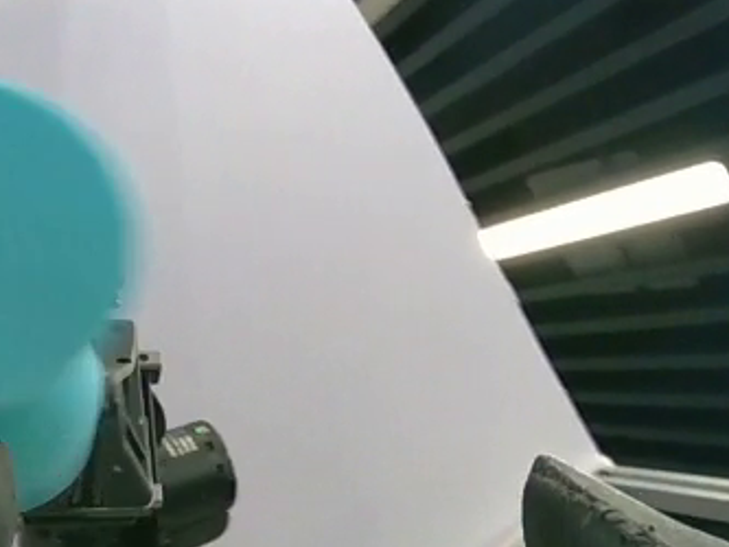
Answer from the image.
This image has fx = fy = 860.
the spot at pixel column 333, row 237 or the spot at pixel column 681, row 454 nearer camera	The spot at pixel column 333, row 237
direct distance the spot at pixel column 690, row 381–the spot at pixel column 681, row 454	1.2 ft
closer to camera (the spot at pixel column 438, row 362 vs the spot at pixel column 653, row 77)	The spot at pixel column 438, row 362
distant one of the spot at pixel column 596, row 16, the spot at pixel column 690, row 381	The spot at pixel column 690, row 381
measured depth of the spot at pixel column 594, row 381	11.1 ft
